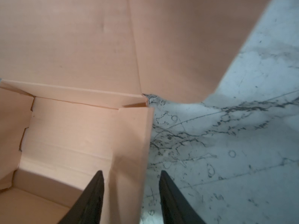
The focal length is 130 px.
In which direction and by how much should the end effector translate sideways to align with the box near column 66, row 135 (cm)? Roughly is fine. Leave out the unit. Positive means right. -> -8
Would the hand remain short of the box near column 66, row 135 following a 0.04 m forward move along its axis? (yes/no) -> Yes
